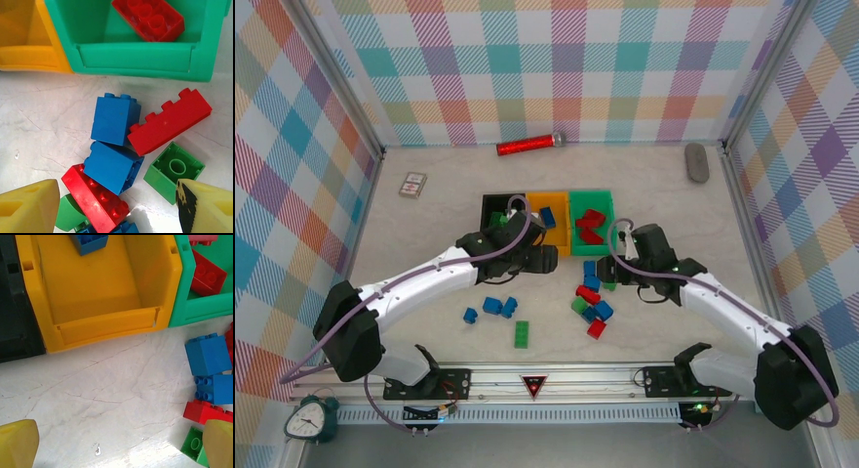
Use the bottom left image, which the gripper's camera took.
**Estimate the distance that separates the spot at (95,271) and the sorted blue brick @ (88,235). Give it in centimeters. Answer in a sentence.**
As the crow flies, the spot at (95,271) to the sorted blue brick @ (88,235) is 3.6 centimeters.

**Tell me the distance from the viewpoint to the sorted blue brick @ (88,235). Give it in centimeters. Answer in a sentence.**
From the lens, the sorted blue brick @ (88,235) is about 21.2 centimeters away.

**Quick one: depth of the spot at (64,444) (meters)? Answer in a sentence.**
The depth of the spot at (64,444) is 0.210 meters.

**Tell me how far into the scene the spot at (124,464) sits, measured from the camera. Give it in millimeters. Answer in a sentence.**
The camera is separated from the spot at (124,464) by 220 millimeters.

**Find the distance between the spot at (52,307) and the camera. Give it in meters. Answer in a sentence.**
Measured from the camera, the spot at (52,307) is 0.216 meters away.

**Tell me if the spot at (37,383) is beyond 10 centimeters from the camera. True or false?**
True.

